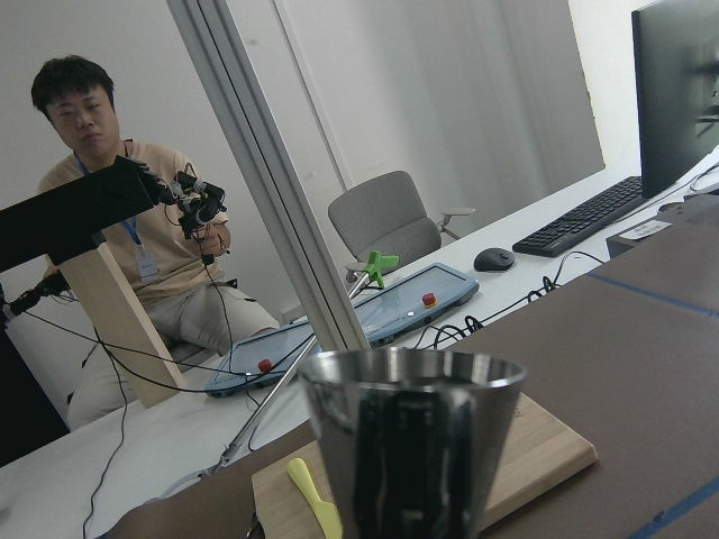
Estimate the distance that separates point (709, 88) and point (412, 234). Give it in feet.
About 4.6 feet
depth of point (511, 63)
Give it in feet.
About 7.9 feet
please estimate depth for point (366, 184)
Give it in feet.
About 7.3 feet
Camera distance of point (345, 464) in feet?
About 0.8 feet
